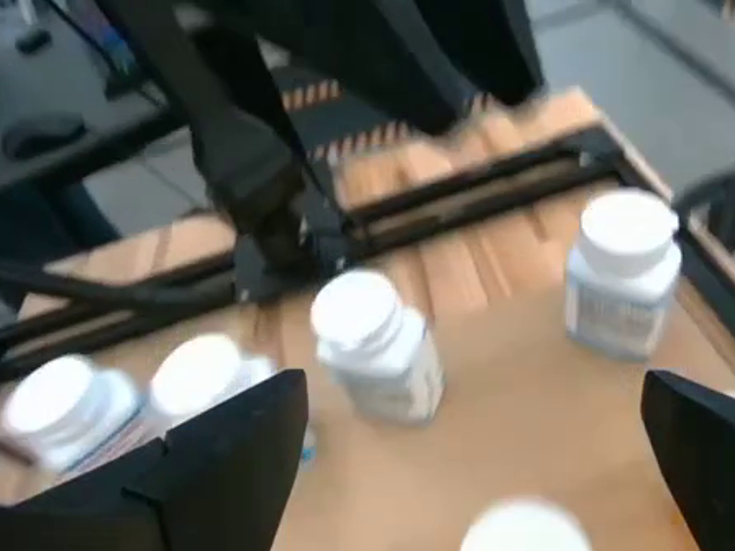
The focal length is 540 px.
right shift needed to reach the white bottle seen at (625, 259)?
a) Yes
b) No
a
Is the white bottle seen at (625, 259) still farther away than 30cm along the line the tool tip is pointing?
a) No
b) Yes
a
